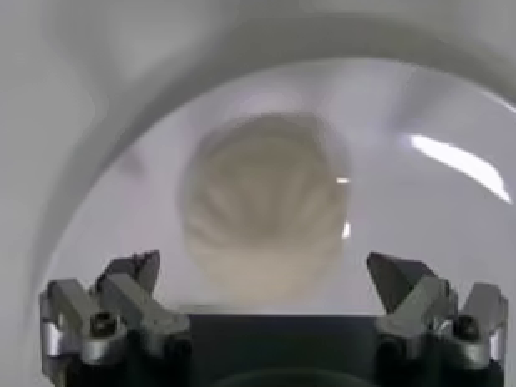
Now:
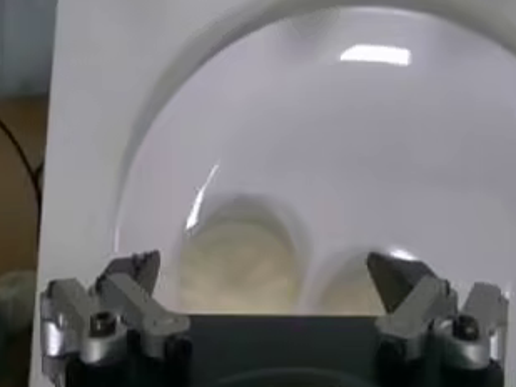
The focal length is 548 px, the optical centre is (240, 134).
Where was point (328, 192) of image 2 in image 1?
[293, 287]
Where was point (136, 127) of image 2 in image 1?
[34, 224]
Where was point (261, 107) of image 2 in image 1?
[200, 190]
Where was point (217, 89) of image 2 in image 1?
[140, 175]
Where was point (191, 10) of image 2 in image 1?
[96, 63]
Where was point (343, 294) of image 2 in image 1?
out of view
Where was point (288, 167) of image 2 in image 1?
[240, 261]
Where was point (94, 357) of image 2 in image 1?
on the gripper
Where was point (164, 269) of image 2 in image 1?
out of view
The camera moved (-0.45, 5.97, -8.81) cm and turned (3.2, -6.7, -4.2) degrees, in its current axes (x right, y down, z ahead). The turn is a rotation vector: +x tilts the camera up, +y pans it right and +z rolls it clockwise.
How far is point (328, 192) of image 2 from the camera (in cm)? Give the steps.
In image 1: (293, 287)
Lens distortion: small
Without the rotation = (293, 287) rotated by (-3.2, 6.7, 4.2) degrees = (347, 330)
Shift in y = 330 - 192 = 138 px
Pixels from centre = 330 - 134 = 196 px
Depth = (focal length × move down - pixels from centre × move ahead) / shift = (548 × 5.97 - 196 × (-8.81)) / 138 = (3271.56 - (-1726.76)) / 138 = 4998.32 / 138 = 36.2 cm
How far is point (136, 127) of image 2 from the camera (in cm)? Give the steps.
In image 1: (34, 224)
Lens distortion: small
Without the rotation = (34, 224) rotated by (-3.2, 6.7, 4.2) degrees = (96, 239)
Shift in y = 239 - 127 = 112 px
Pixels from centre = 239 - 134 = 105 px
Depth = (focal length × move down - pixels from centre × move ahead) / shift = (548 × 5.97 - 105 × (-8.81)) / 112 = (3271.56 - (-925.05)) / 112 = 4196.61 / 112 = 37.5 cm
